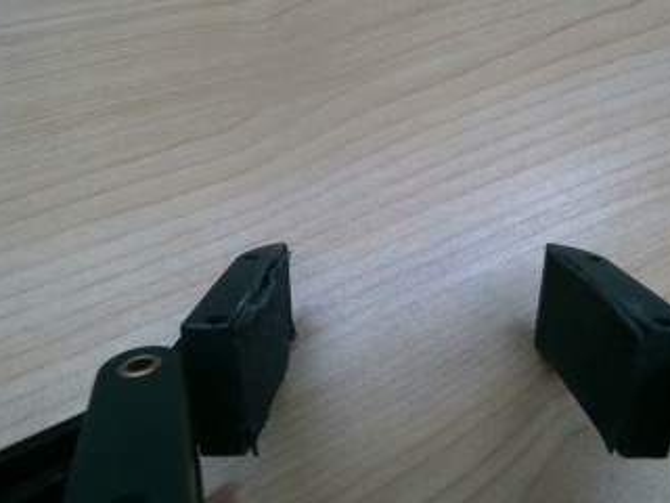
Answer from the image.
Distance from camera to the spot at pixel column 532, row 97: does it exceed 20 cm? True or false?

False.

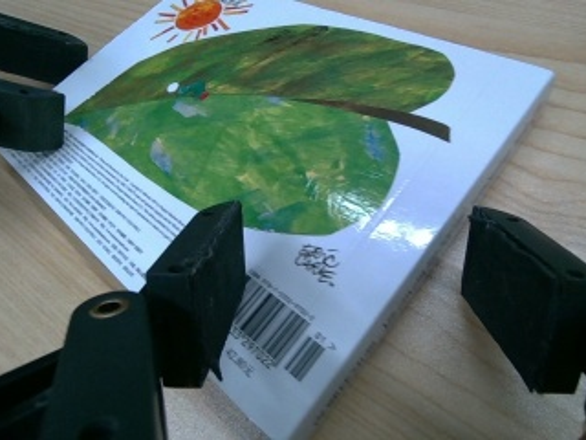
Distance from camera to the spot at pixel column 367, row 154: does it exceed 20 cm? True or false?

False.

